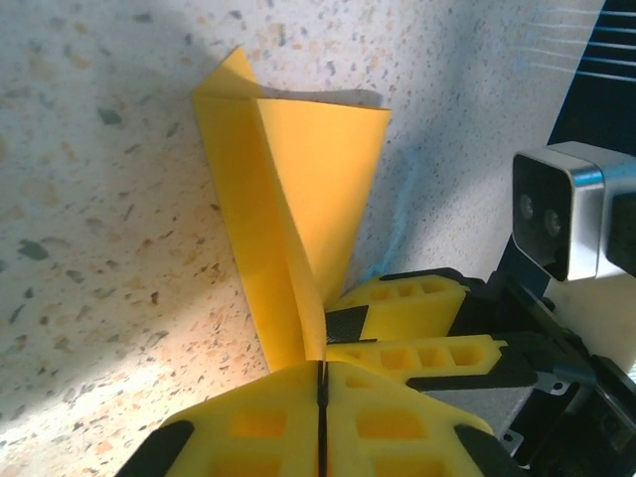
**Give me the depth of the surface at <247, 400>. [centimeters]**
It's roughly 7.0 centimeters from the lens.

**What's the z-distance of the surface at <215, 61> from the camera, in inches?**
It's 3.1 inches away.

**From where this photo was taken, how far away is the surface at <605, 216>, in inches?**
Approximately 4.6 inches.

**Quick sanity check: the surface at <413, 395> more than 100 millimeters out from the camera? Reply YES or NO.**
NO

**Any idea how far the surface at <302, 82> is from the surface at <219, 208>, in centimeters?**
Somewhere around 4.0 centimeters.

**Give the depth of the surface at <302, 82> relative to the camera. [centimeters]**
Roughly 10.3 centimeters.

